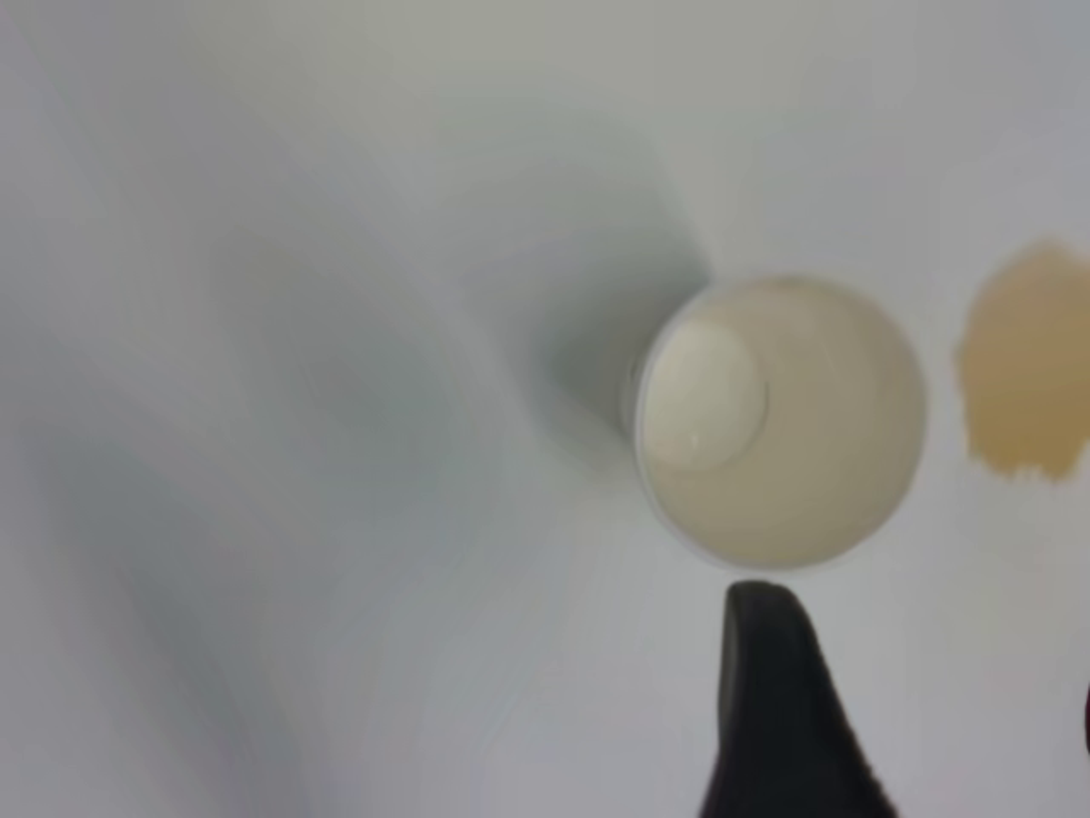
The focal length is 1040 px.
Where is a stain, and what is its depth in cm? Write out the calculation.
Position in the image: (1024, 357)
Edges: (1023, 254), (1023, 471)
Apparent size = 471 − 254 = 217 px
Real size ≈ 9.3 cm
Distance from the camera = focal length × real size ÷ apparent size = 1040 × 9.3 ÷ 217 = 44.6 cm
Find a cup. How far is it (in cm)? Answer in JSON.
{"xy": [774, 404], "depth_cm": 44.4}
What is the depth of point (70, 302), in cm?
40.6
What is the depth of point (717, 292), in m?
0.433
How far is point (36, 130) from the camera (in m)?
0.396
